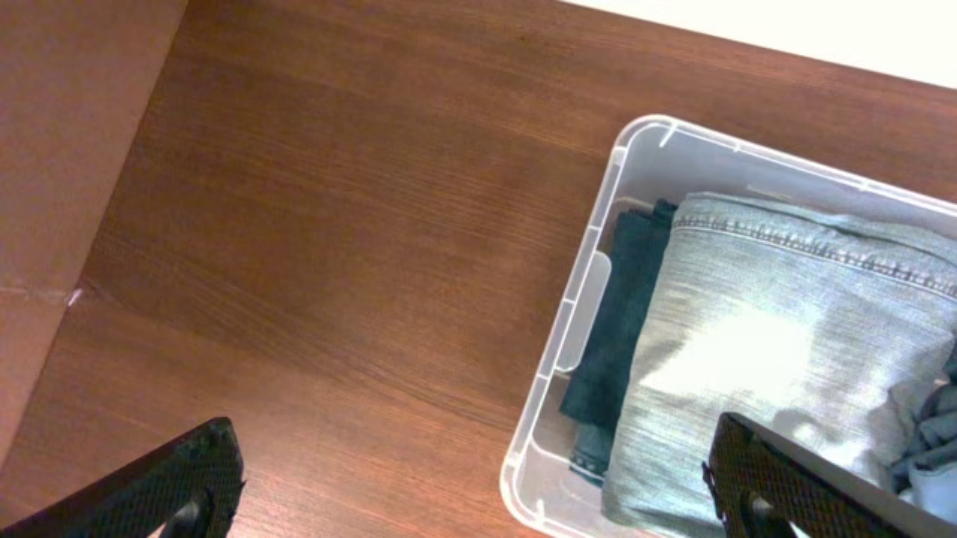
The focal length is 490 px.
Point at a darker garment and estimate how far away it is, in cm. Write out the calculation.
Position in the image: (639, 239)
Endpoints: (575, 470), (643, 216)
Size in the image = √((643 − 575)² + (470 − 216)²) = 263 px
Physical size ≈ 21.6 cm
Distance = focal length × physical size / size in the image = 490 × 21.6 / 263 = 40.2 cm
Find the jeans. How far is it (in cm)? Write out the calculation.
Position in the image: (796, 336)
Endpoints: (638, 345), (914, 410)
Size in the image = √((914 − 638)² + (410 − 345)²) = 284 px
Physical size ≈ 18.2 cm
Distance = focal length × physical size / size in the image = 490 × 18.2 / 284 = 31.4 cm
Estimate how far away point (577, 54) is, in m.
0.479
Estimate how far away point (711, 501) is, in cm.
30.8
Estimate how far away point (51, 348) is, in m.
0.486
